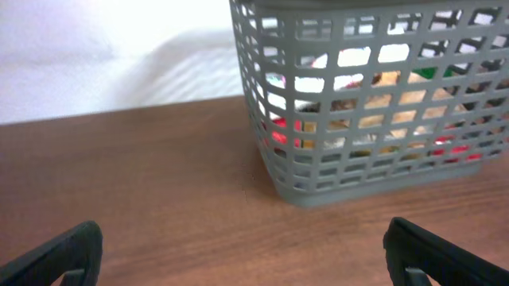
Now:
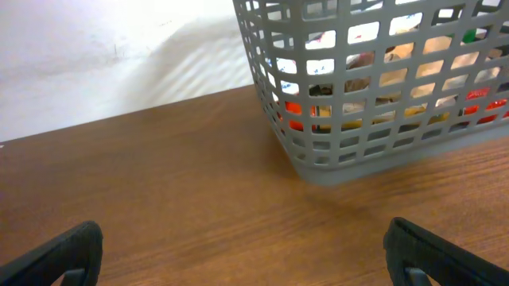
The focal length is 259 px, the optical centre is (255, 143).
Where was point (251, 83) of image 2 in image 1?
[242, 94]
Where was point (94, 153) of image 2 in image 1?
[78, 150]
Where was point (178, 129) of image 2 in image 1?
[166, 134]
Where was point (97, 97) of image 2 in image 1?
[86, 91]
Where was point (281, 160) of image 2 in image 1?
[263, 177]
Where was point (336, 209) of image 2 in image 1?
[309, 231]
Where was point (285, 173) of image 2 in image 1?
[266, 191]
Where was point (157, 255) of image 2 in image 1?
[135, 262]
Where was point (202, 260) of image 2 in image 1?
[179, 271]
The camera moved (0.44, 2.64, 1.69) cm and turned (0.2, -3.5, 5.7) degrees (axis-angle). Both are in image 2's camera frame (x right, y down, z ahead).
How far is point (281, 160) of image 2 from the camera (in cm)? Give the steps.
Same point in image 1: (263, 177)
Lens distortion: small
With the camera's turn undone = (263, 177) rotated by (-0.2, 3.5, -5.7) degrees = (282, 176)
Parallax in y = 176 − 160 = 16 px
Pixels from centre = 176 − 143 = 33 px
Depth = (focal length × move down − pixels from centre × move ahead) ÷ parallax = (259 × 2.64 − 33 × 1.69) ÷ 16 = (683.76 − 55.77) ÷ 16 = 627.99 ÷ 16 = 39.2 cm
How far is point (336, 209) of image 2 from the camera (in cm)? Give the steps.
Same point in image 1: (309, 231)
Lens distortion: small
With the camera's turn undone = (309, 231) rotated by (-0.2, 3.5, -5.7) degrees = (335, 227)
Parallax in y = 227 − 209 = 18 px
Pixels from centre = 227 − 143 = 84 px
Depth = (focal length × move down − pixels from centre × move ahead) ÷ parallax = (259 × 2.64 − 84 × 1.69) ÷ 18 = (683.76 − 141.96) ÷ 18 = 541.8 ÷ 18 = 30.1 cm
